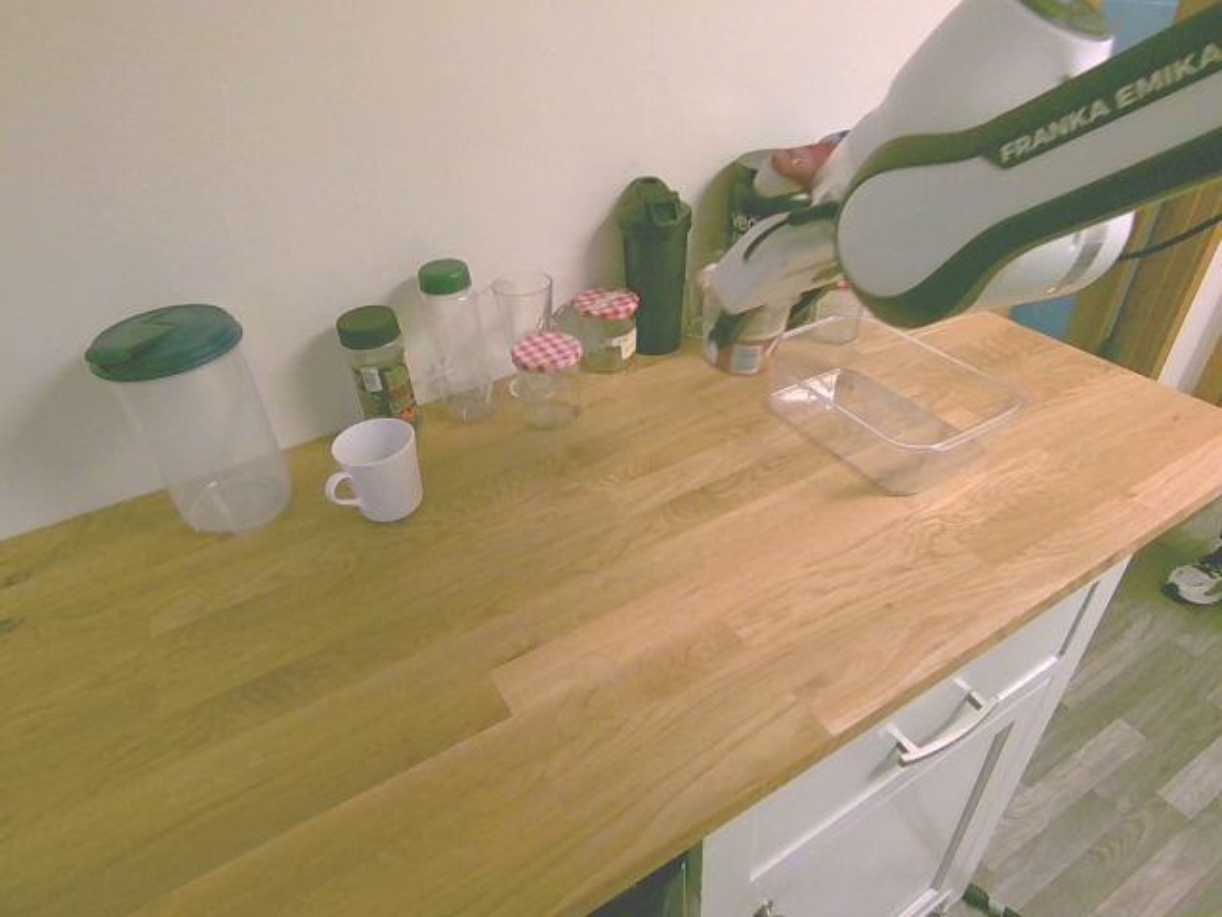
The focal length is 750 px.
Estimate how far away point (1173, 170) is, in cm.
29.9
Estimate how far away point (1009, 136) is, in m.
0.341
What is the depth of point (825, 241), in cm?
53.8
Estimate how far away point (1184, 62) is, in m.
0.287
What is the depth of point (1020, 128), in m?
0.337
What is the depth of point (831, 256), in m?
0.579
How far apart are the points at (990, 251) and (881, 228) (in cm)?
5.5
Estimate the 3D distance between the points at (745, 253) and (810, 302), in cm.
16.5
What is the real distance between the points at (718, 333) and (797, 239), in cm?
16.9
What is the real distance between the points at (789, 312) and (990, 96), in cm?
28.7
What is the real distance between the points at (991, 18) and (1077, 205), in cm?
15.5
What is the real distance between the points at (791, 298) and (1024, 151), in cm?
35.7
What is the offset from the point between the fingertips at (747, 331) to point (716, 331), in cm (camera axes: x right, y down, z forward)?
-3.2, 0.4, -2.2
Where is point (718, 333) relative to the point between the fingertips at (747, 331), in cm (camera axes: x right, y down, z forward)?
-3.0, 0.6, -2.4
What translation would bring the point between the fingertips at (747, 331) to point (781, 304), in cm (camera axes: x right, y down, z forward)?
3.1, -2.4, -0.5
